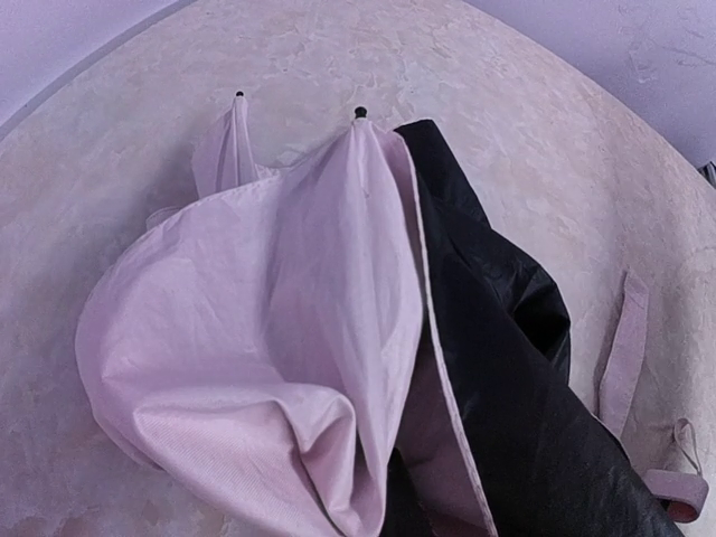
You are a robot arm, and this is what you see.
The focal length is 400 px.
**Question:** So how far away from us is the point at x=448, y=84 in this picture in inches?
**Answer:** That's 12.7 in.

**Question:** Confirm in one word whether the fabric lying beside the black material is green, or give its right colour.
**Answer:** Pink

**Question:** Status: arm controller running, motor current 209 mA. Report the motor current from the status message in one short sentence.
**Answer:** The motor current is 209 mA.

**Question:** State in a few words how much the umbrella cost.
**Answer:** Can't tell from the photo.

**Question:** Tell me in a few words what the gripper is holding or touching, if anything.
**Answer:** Nothing; no gripper is visible.

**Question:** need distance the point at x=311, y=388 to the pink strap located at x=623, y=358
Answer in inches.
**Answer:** They're about 10.3 in apart.

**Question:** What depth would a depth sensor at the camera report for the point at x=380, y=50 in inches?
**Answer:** It's roughly 12.7 in from the lens.

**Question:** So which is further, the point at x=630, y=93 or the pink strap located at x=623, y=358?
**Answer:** The point at x=630, y=93 is the farther one.

